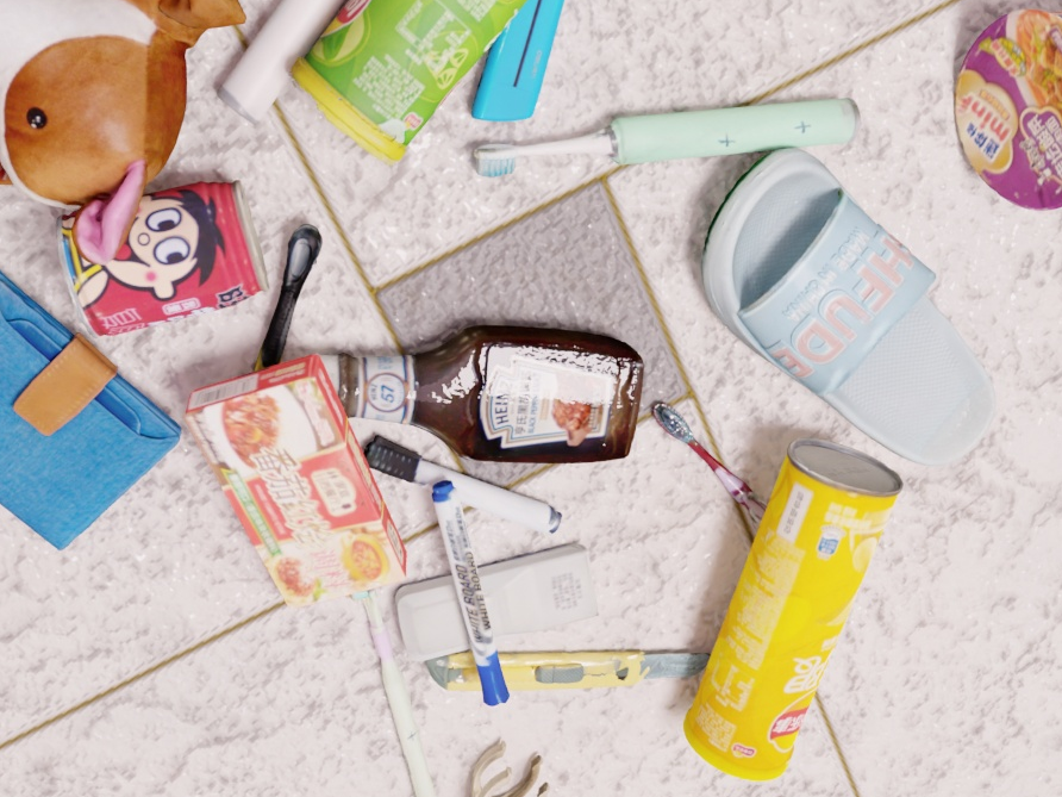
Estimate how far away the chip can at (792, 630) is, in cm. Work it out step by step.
Edge pixels: (852, 449), (721, 771)
Physical size across the line of sight ~ 21.8 cm
Size in pixels = sqrt((852 - 721)**2 + (771 - 449)**2) = 348 px
Focal length ~ 1090 px
Distance = focal length * physical size / size in pixels = 1090 * 21.8 / 348 = 68.3 cm
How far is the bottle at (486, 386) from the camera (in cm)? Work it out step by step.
Edge pixels: (338, 394), (642, 394)
Physical size across the line of sight ~ 17.6 cm
Size in pixels = 642 - 338 = 304 px
Distance = focal length * physical size / size in pixels = 1090 * 17.6 / 304 = 63.1 cm
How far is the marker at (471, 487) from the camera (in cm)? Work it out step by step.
Edge pixels: (364, 447), (559, 526)
Physical size across the line of sight ~ 12.7 cm
Size in pixels = sqrt((559 - 364)**2 + (526 - 447)**2) = 210 px
Distance = focal length * physical size / size in pixels = 1090 * 12.7 / 210 = 65.9 cm
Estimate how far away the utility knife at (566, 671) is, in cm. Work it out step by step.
Edge pixels: (430, 671), (705, 668)
Physical size across the line of sight ~ 18.1 cm
Size in pixels = sqrt((705 - 430)**2 + (671 - 668)**2) = 275 px
Distance = focal length * physical size / size in pixels = 1090 * 18.1 / 275 = 71.7 cm
